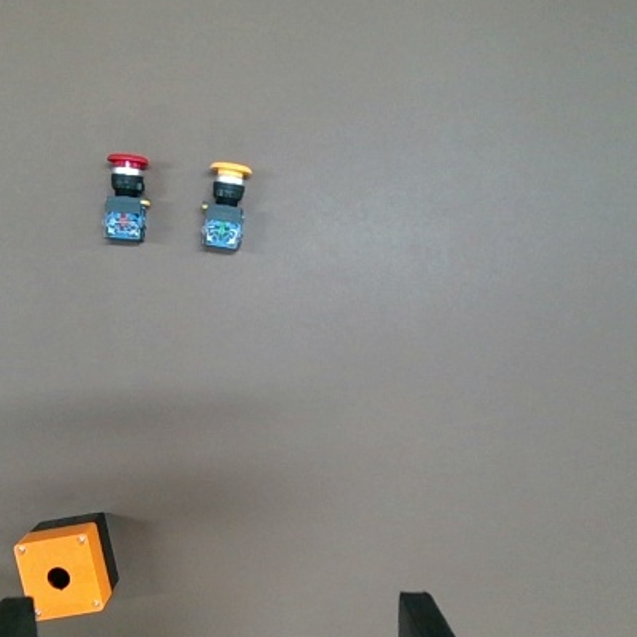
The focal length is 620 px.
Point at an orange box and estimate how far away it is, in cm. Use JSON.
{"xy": [67, 569], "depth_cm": 57.5}
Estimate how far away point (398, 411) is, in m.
0.618
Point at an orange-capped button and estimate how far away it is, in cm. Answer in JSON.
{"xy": [228, 209], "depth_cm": 56.9}
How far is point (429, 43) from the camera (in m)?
0.570
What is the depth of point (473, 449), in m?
0.622
